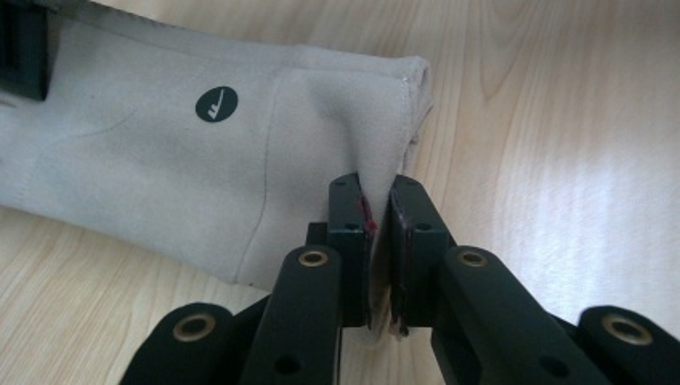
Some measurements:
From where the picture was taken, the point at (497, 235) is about 14.0 centimeters away.
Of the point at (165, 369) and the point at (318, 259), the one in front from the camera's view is the point at (165, 369).
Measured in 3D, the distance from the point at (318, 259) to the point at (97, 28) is 16.8 centimeters.
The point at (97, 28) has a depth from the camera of 16.2 centimeters.
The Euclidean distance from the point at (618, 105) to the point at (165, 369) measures 18.7 centimeters.
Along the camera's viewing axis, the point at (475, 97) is 16.5 centimeters out.
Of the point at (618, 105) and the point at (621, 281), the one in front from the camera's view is the point at (621, 281).
